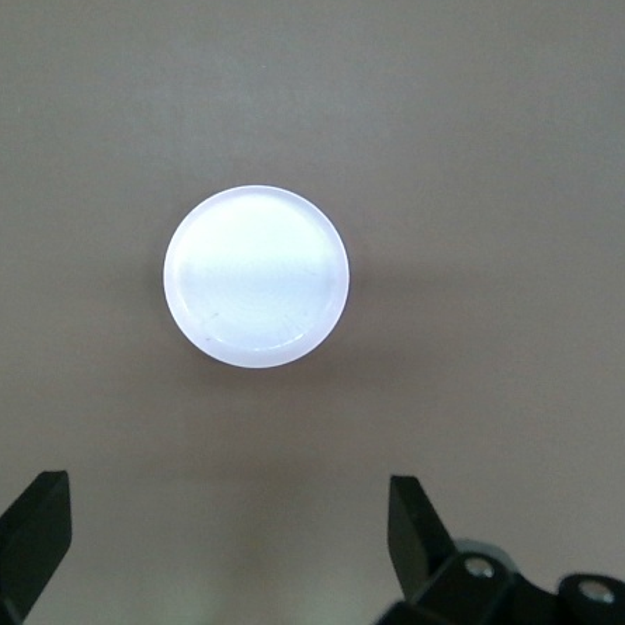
how far away is the white plate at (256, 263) from the camera in this shot
I need it in mm. Digits only.

545

Up or down relative to the camera picture to get the arm pointing at the white plate?

up

